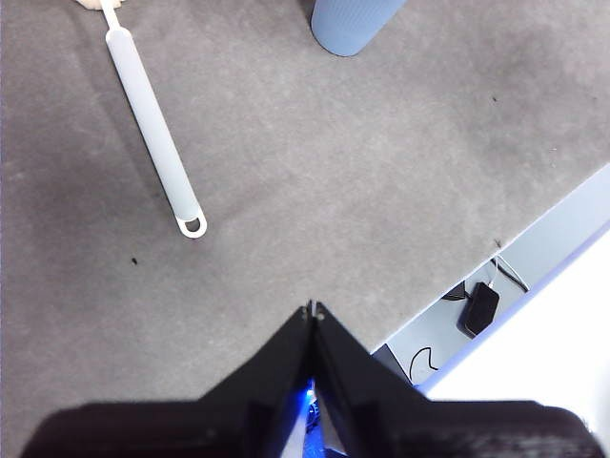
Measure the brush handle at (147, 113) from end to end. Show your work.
True span ≈ 17.1 cm
Endpoints: (113, 28), (197, 236)
Span in pixels = sqrt((197 - 113)^2 + (236 - 28)^2) = 224 px
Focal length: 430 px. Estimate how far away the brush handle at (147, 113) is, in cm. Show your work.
Depth = focal length * true span / span in pixels = 430 * 17.1 / 224 = 32.8 cm
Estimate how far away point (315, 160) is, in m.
0.373
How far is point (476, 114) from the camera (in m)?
0.450
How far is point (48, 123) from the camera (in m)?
0.313
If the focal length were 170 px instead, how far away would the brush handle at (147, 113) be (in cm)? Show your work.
Depth = focal length * true span / span in pixels = 170 * 17.1 / 224 = 13.0 cm
